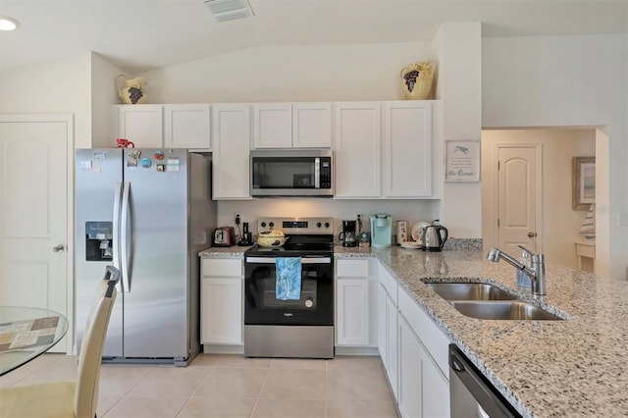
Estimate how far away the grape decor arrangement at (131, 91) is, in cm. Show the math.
Edge pixels: (115, 83), (146, 83)
Real size ~ 29.1 cm
Size in pixels = 146 - 115 = 31 px
Focal length ~ 330 px
Depth = focal length * real size / size in pixels = 330 * 29.1 / 31 = 309.8 cm
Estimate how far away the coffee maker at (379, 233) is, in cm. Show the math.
Edge pixels: (380, 214), (382, 248)
Real size ~ 32.2 cm
Size in pixels = sqrt((382 - 380)**2 + (248 - 214)**2) = 34 px
Depth = focal length * real size / size in pixels = 330 * 32.2 / 34 = 312.5 cm
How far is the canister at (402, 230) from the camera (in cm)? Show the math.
Edge pixels: (401, 220), (401, 244)
Real size ~ 23.5 cm
Size in pixels = 244 - 220 = 24 px
Depth = focal length * real size / size in pixels = 330 * 23.5 / 24 = 323.1 cm
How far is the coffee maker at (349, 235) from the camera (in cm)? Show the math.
Edge pixels: (348, 220), (348, 247)
Real size ~ 26.3 cm
Size in pixels = 247 - 220 = 27 px
Depth = focal length * real size / size in pixels = 330 * 26.3 / 27 = 321.4 cm
